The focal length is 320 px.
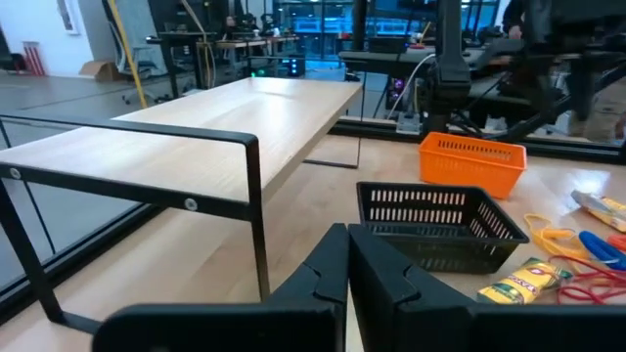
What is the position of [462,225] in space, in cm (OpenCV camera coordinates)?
(18.2, 5.7, 39.2)

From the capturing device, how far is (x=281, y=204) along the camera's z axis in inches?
17.57

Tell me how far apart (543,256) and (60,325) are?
0.48 m

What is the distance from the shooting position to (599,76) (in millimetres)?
374

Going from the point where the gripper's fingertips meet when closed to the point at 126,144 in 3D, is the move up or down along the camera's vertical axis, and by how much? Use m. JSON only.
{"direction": "up", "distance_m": 0.045}

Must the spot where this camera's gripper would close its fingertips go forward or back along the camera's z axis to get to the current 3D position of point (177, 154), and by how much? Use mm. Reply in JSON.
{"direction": "forward", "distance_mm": 106}

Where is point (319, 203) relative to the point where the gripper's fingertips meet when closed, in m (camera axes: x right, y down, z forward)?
(-0.005, 0.016, 0.341)

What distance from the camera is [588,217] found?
1.391ft

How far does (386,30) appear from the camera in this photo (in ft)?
3.68

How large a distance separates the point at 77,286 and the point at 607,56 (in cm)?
62.0

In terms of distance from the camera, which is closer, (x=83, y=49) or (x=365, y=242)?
(x=365, y=242)

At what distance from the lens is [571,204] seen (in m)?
0.46

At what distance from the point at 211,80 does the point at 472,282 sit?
410.1 cm

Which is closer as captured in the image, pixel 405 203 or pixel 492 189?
pixel 405 203

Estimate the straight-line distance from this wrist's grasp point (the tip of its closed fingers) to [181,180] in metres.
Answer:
0.11

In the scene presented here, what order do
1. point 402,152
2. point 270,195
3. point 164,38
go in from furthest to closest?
point 164,38 > point 402,152 > point 270,195

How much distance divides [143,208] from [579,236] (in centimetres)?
52.2

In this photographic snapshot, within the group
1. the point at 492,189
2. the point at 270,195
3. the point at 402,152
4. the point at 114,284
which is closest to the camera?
the point at 270,195

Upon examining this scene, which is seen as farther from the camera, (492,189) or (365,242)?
(492,189)

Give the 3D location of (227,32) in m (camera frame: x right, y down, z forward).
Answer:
(-1.111, -1.850, 3.980)

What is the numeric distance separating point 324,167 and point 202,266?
11.59 inches

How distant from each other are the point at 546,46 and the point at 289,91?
1.046 ft

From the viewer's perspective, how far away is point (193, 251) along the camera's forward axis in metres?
0.35

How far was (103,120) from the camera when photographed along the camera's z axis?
172mm

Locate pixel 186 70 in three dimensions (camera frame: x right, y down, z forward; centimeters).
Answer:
(-161.5, -135.7, 394.7)

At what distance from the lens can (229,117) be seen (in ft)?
1.01

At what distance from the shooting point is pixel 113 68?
14.579 feet
